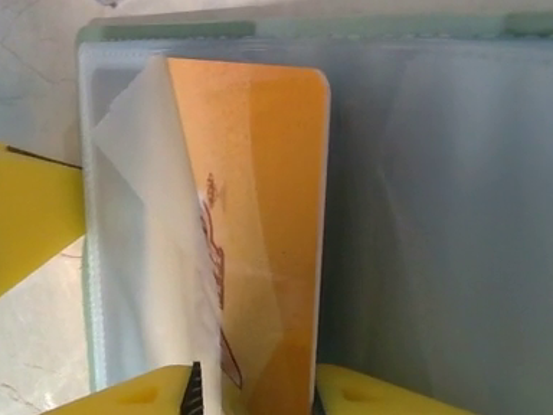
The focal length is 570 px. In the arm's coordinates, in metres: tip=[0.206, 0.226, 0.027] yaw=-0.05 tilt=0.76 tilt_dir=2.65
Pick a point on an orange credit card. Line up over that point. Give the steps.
Orange credit card: pixel (268, 252)
Where the gripper would land: (248, 394)
Error right in the picture ≈ 0.007 m
Error up in the picture ≈ 0.026 m
Picture right, in the arm's axes = (cos(yaw), sin(yaw)) = (cos(-0.05), sin(-0.05)) = (0.999, -0.050)
Picture up, in the arm's axes = (-sin(yaw), cos(yaw)) = (0.050, 0.999)
Move = error right × picture right + error up × picture up = 0.007 × (0.999, -0.050) + 0.026 × (0.050, 0.999) = (0.008, 0.026) m
New position = tip + move = (0.206, 0.226) + (0.008, 0.026) = (0.214, 0.252) m
Length of the move = √(0.008² + 0.026²) = 0.027 m
Lined up before the move (within 0.02 m)? 0.027 ≥ 0.02, so no
